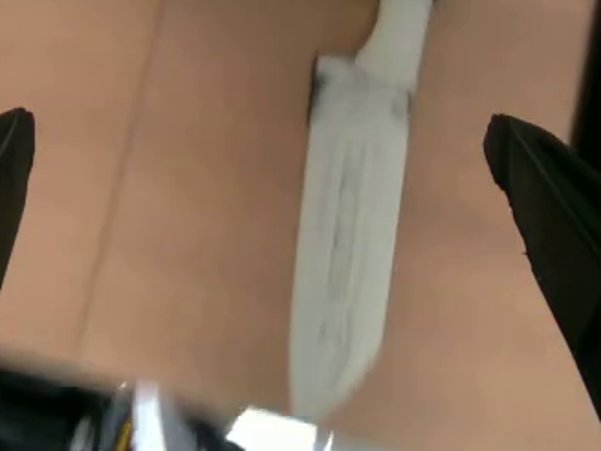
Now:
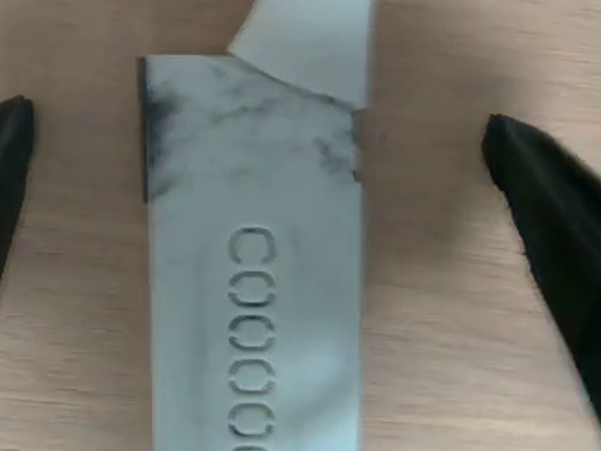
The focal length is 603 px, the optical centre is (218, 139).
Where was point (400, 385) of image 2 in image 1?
[426, 250]
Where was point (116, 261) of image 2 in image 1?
[287, 163]
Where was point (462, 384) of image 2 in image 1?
[460, 256]
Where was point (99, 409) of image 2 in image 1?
[268, 237]
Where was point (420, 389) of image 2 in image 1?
[437, 254]
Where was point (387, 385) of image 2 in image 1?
[419, 249]
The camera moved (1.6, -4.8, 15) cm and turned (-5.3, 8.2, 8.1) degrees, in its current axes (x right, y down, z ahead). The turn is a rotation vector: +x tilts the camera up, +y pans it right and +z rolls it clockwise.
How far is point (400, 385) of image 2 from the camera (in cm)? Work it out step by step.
Match in image 1: (426, 250)
Lens distortion: small
Without the rotation = (426, 250) rotated by (5.3, -8.2, -8.1) degrees = (341, 167)
Disparity in y = 167 − 385 = -218 px
Pixels from centre = 167 − 139 = 28 px
Depth = (focal length × move down − pixels from centre × move ahead) / disparity = (603 × (-4.8) − 28 × 15) / (-218) = (-2894.4 − 420) / (-218) = -3314.4 / (-218) = 15.2 cm
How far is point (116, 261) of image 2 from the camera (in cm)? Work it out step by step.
Match in image 1: (287, 163)
Lens distortion: small
Without the rotation = (287, 163) rotated by (5.3, -8.2, -8.1) degrees = (199, 103)
Disparity in y = 103 − 261 = -158 px
Pixels from centre = 103 − 139 = -36 px
Depth = (focal length × move down − pixels from centre × move ahead) / disparity = (603 × (-4.8) − (-36) × 15) / (-158) = (-2894.4 − (-540)) / (-158) = -2354.4 / (-158) = 14.9 cm
